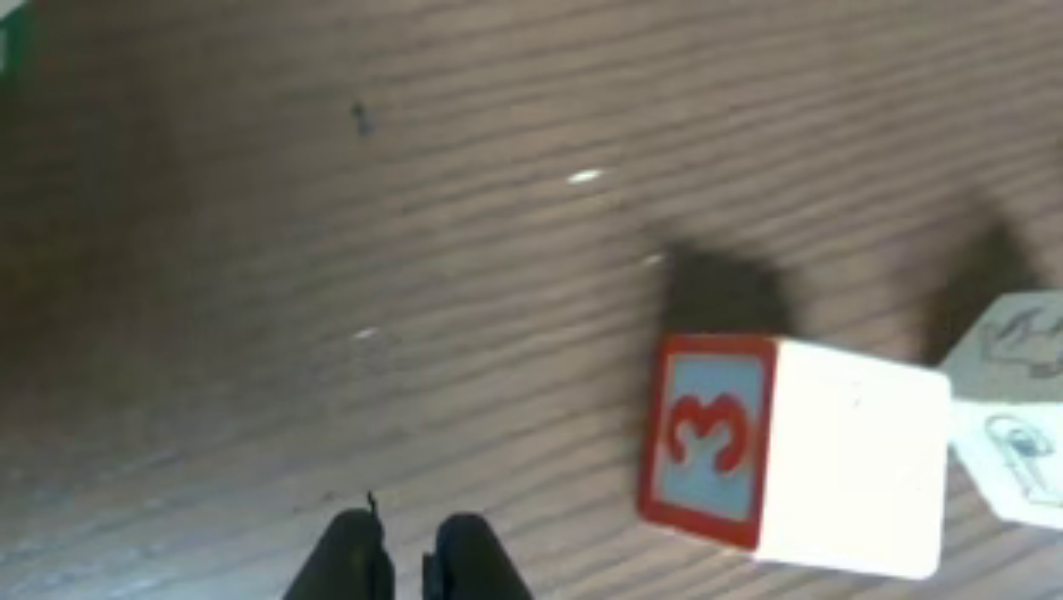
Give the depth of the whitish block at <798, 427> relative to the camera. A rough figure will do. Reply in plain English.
Approximately 0.15 m.

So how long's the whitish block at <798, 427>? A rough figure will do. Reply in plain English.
0.04 m or so.

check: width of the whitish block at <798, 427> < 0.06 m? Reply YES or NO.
YES

